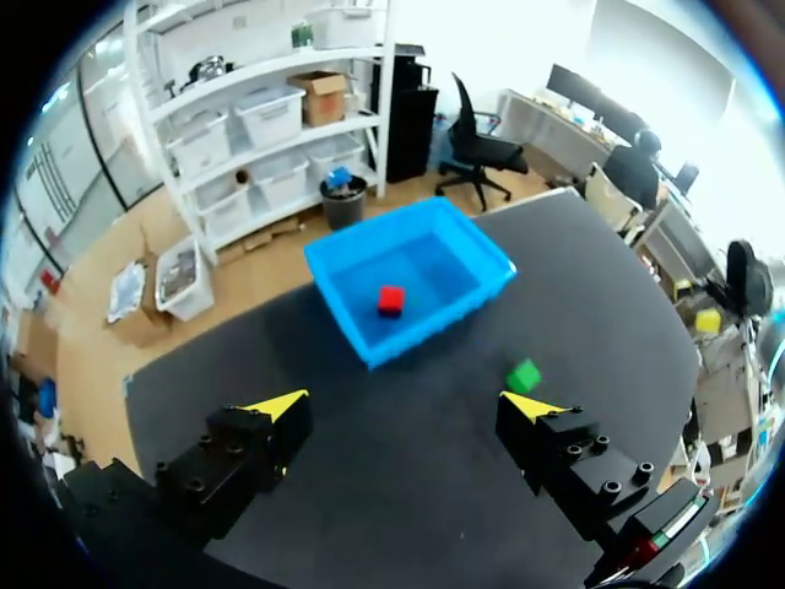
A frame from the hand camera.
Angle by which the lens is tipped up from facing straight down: 33 deg
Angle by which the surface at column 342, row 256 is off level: 86 deg
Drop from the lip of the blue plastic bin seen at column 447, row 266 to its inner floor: 6.9cm
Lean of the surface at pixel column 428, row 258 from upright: 87 deg
